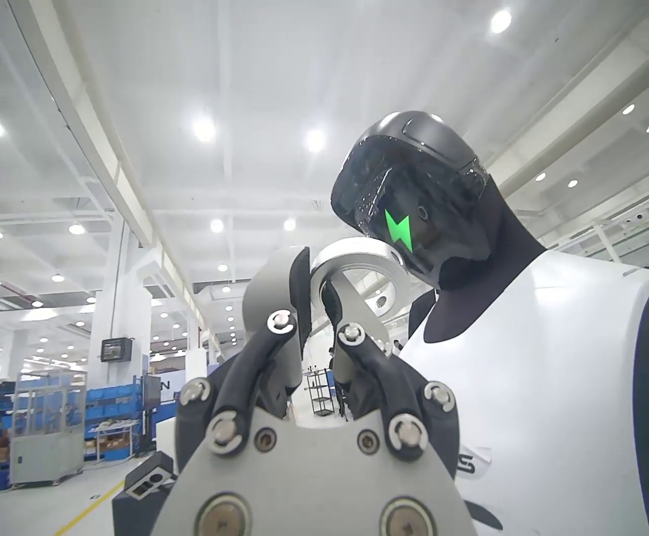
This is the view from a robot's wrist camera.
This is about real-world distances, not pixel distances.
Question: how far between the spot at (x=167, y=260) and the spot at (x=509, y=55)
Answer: About 8555 millimetres

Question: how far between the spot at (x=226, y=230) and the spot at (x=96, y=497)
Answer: About 5419 millimetres

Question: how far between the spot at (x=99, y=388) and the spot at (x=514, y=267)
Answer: About 7496 millimetres

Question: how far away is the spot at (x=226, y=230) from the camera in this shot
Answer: About 6268 millimetres

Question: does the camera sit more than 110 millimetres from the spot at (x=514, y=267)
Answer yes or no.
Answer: Yes

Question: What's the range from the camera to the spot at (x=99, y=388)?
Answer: About 5108 millimetres

